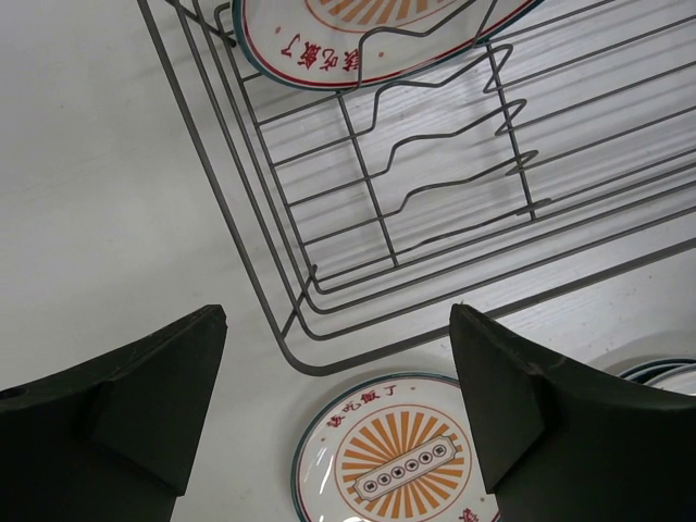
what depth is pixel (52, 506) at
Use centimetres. It's roughly 6.8 cm from the lens.
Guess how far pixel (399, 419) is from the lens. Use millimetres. 370 mm.
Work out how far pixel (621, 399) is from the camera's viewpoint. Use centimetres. 6.5 cm.
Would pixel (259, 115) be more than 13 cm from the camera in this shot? Yes.
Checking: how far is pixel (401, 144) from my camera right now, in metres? Maybe 0.325 m.
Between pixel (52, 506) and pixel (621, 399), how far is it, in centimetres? Somewhere around 9.2 cm.
